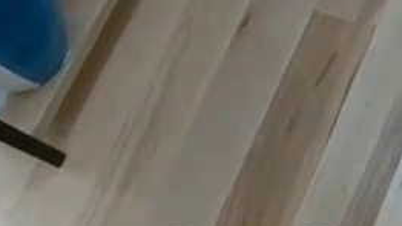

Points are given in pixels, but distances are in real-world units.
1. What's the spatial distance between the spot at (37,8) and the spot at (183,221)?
Approximately 15.0 cm.
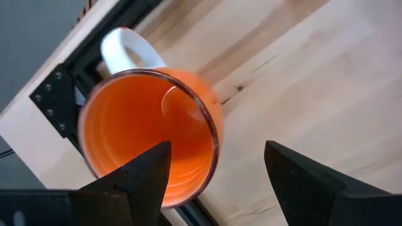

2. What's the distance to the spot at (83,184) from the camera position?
The spot at (83,184) sits about 27.5 cm away.
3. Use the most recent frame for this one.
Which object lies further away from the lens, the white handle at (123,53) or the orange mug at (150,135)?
The orange mug is the more distant one.
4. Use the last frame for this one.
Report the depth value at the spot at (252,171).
Depth: 22.1 cm.
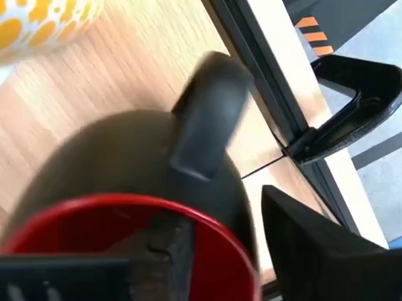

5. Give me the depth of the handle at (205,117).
9.0 cm or so.
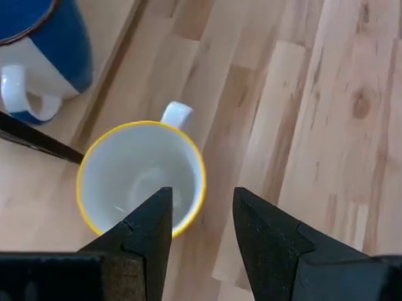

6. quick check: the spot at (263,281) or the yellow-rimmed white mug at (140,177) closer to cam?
It's the spot at (263,281).
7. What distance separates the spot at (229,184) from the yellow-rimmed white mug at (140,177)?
Somewhere around 9.3 cm.
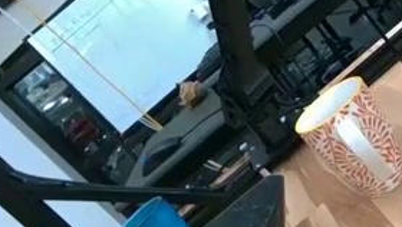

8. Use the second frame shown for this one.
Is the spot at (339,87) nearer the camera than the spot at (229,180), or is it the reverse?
The spot at (339,87) sits closer.
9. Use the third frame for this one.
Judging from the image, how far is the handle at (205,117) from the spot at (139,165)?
Close to 2.7 cm.
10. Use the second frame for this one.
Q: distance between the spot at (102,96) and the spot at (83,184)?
21.4 cm
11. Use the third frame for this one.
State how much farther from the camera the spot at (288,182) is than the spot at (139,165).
Close to 15.8 cm.
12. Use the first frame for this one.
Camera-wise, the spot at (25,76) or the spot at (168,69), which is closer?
It's the spot at (25,76).
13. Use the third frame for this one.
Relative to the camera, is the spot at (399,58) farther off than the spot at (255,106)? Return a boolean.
True
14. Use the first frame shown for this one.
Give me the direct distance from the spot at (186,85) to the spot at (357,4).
roughly 12.7 cm
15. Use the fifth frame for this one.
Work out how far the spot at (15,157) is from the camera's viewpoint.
It's about 349.9 cm away.
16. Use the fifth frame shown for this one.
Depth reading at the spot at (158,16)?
Roughly 353.9 cm from the viewpoint.
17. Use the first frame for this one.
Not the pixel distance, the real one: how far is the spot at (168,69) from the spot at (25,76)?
Straight line: 10.2 cm.
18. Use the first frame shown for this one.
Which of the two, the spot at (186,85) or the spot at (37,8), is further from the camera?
The farther one is the spot at (186,85).
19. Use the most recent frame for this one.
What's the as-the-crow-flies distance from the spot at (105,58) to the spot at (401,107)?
That's roughly 319.7 cm.
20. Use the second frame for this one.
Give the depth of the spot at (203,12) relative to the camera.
18.8 cm or so.
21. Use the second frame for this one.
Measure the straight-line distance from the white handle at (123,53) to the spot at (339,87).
Estimated: 18.2 cm.
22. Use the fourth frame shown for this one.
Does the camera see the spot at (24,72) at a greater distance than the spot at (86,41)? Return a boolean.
False
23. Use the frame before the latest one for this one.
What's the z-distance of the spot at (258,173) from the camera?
Roughly 28.8 cm.
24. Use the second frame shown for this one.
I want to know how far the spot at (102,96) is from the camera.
Its depth is about 12.1 cm.
